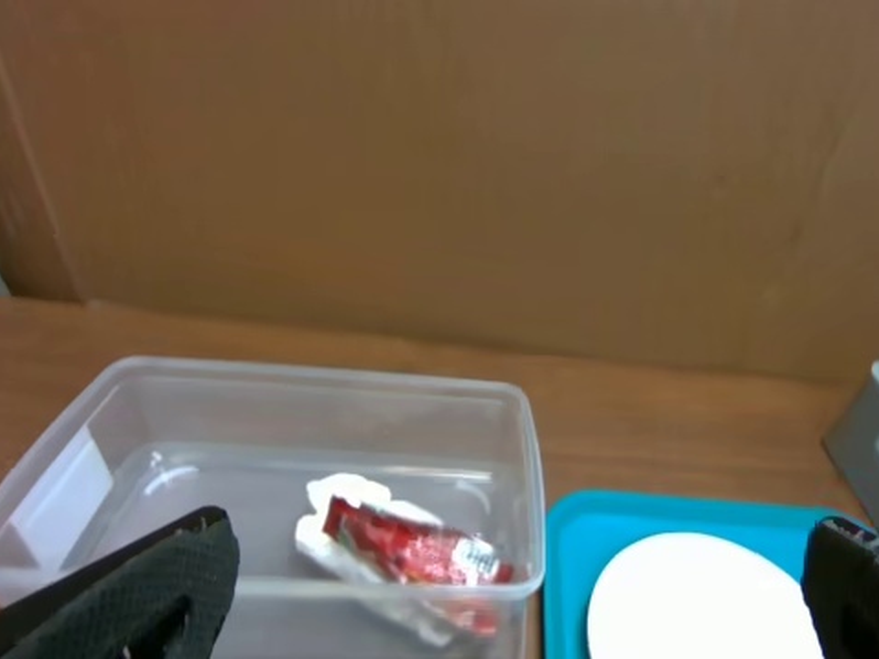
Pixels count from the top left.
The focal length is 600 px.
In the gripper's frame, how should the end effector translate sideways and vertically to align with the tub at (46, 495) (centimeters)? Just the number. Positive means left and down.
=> [29.7, 18.0]
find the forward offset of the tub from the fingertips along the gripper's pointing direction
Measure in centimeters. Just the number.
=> 21.2
